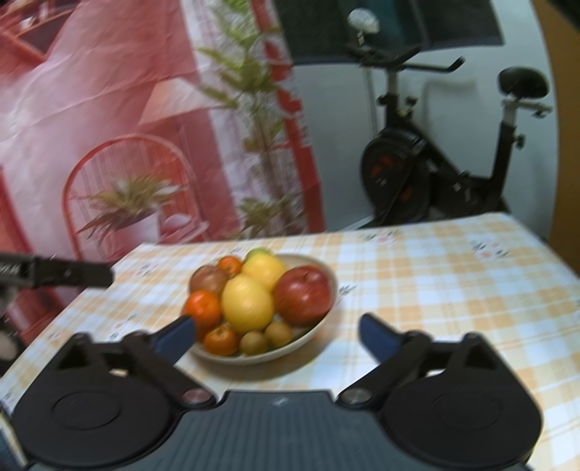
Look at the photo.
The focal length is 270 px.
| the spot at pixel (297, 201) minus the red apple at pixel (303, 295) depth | 30.9 inches. |
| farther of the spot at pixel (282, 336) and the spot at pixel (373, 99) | The spot at pixel (373, 99). |
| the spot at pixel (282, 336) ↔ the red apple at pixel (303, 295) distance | 1.8 inches. |
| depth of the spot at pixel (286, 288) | 10.2 inches. |
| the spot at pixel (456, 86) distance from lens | 35.3 inches. |
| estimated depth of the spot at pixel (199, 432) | 1.8 inches. |
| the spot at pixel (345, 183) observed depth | 59.3 inches. |
